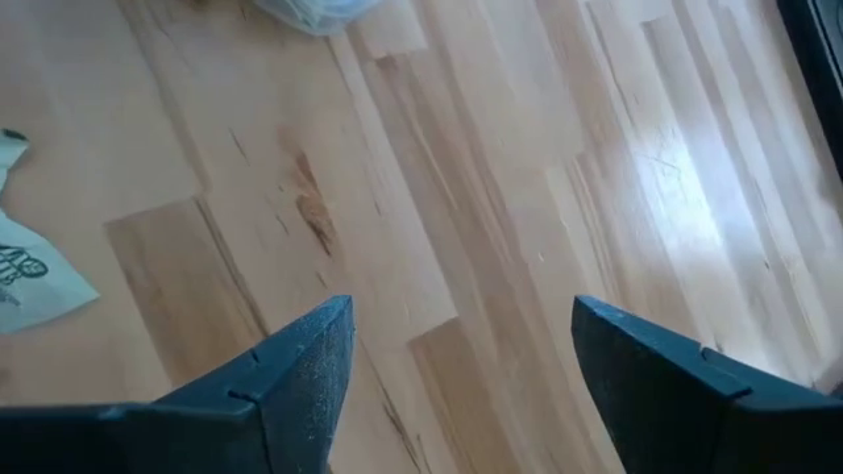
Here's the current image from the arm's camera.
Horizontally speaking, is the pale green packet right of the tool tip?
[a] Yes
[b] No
[b] No
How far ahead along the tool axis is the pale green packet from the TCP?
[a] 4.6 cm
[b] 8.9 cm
[a] 4.6 cm
